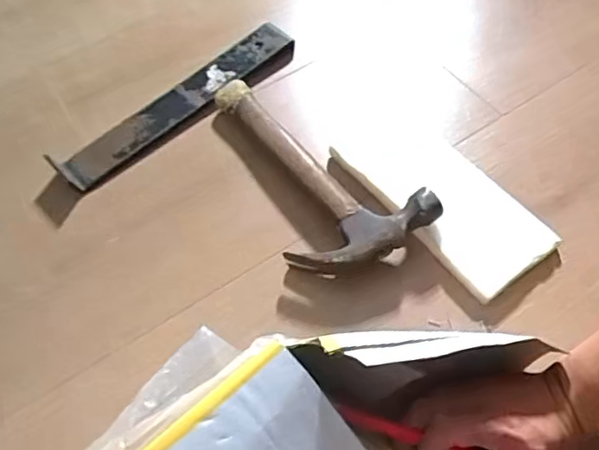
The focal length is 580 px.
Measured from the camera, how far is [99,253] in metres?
0.60

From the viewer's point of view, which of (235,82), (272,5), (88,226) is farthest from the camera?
(272,5)

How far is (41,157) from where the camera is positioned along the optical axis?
65.7cm

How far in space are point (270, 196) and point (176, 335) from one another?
0.577ft

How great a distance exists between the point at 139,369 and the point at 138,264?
0.11 meters

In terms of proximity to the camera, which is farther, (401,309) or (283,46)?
(283,46)

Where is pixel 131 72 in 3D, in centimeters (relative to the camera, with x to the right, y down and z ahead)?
(-21.5, -19.5, 74.4)

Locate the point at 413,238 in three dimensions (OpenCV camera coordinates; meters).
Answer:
(0.111, 0.013, 0.563)

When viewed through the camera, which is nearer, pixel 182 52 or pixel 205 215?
pixel 205 215

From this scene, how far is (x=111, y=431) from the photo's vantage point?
0.49 metres

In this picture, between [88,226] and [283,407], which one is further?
[88,226]

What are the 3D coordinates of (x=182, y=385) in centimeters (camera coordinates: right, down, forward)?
(-9.9, 13.6, 49.3)

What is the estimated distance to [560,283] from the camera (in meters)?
0.55

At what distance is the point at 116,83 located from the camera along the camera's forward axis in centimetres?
73.2

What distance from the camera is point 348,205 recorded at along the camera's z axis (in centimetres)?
56.5

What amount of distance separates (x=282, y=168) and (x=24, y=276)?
28.5 centimetres

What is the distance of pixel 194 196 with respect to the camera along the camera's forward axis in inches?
24.95

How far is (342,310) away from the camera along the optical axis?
549mm

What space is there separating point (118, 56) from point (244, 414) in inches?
21.10

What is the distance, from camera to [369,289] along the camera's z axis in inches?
21.95

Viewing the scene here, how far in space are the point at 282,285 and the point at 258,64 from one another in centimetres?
28.9

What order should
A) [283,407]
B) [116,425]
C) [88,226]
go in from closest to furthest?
[283,407] → [116,425] → [88,226]

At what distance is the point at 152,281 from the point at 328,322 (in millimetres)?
180
